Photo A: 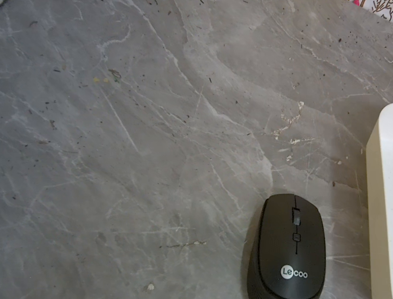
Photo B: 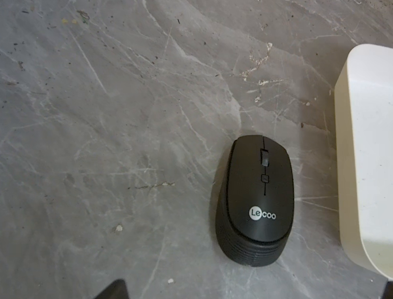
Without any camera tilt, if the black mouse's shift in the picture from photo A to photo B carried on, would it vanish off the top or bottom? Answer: Top.
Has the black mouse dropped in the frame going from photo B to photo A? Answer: Yes.
